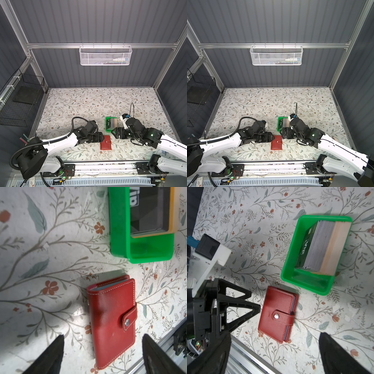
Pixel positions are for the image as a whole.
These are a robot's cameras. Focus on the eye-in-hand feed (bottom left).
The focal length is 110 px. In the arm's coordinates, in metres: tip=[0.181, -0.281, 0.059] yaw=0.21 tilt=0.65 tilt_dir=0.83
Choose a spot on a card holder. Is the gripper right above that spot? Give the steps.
Card holder: pixel (112, 321)
Going straight down, the gripper lands at: (81, 319)
Error right in the picture ≈ 0.034 m
Error up in the picture ≈ -0.003 m
Picture right, in the arm's axes = (cos(yaw), sin(yaw)) = (cos(0.21), sin(0.21)) = (0.978, 0.208)
Picture up, in the arm's axes = (-sin(yaw), cos(yaw)) = (-0.208, 0.978)
Move = error right × picture right + error up × picture up = 0.034 × (0.978, 0.208) + (-0.003) × (-0.208, 0.978) = (0.034, 0.004) m
Target = tip + move = (0.181, -0.281) + (0.034, 0.004) = (0.215, -0.277) m
Length of the move = √(0.034² + 0.004²) = 0.034 m
Lined up (within 0.02 m)? 0.034 ≥ 0.02, so no
